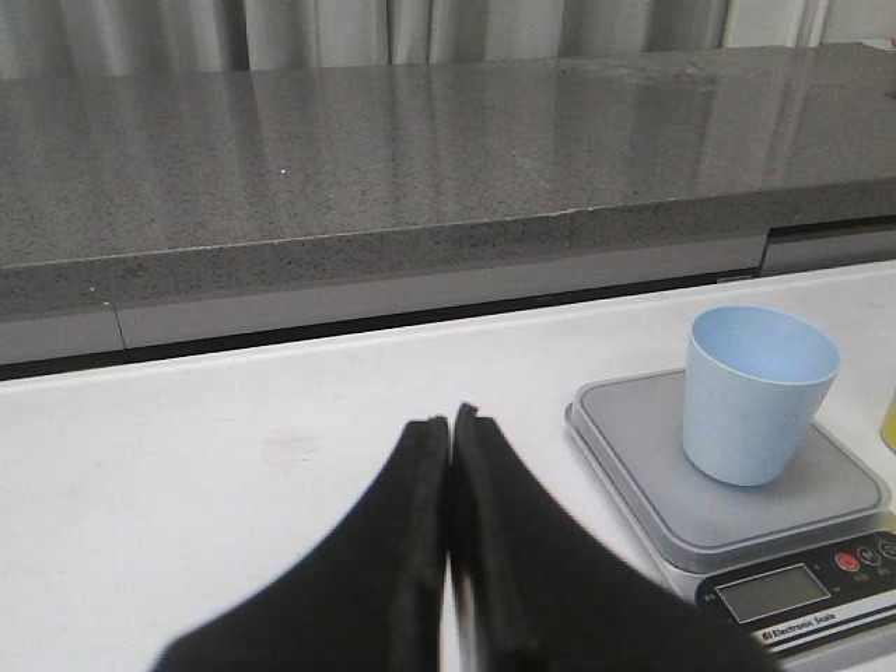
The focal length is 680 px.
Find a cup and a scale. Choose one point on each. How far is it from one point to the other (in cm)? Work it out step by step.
Cup: pixel (745, 426), depth ≈ 36.1 cm
Scale: pixel (788, 556), depth ≈ 37.0 cm
Gap across the image ≈ 7.6 cm
Depth gap = 37.0 - 36.1 = 0.9 cm
Total distance = √(gap across the image² + depth gap²) = √(7.6² + 0.9²) = 7.7 cm
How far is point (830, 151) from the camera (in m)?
0.720
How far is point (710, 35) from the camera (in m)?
1.224
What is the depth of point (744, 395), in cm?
35.2
